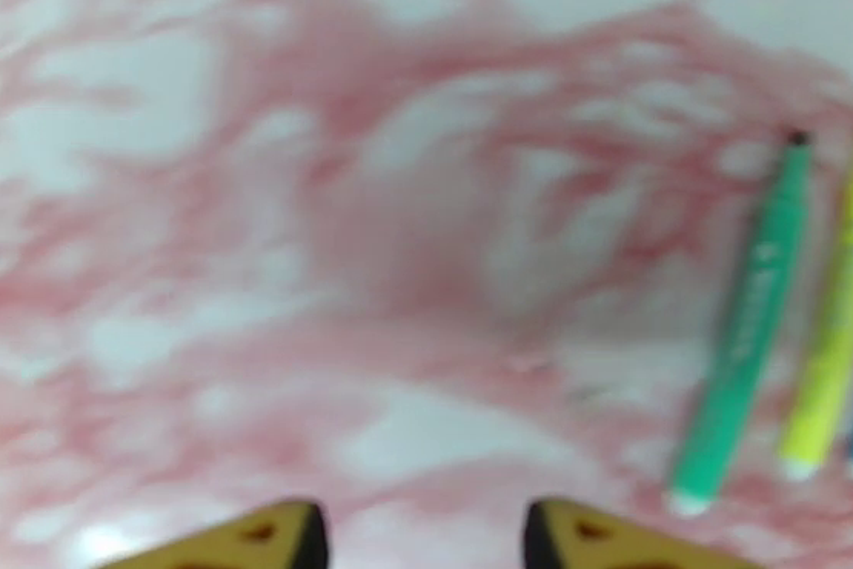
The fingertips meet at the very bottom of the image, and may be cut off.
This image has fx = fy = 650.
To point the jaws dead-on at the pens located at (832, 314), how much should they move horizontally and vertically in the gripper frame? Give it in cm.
12.6cm right / 2.1cm down.
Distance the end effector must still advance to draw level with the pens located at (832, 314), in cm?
Approximately 8.2cm.
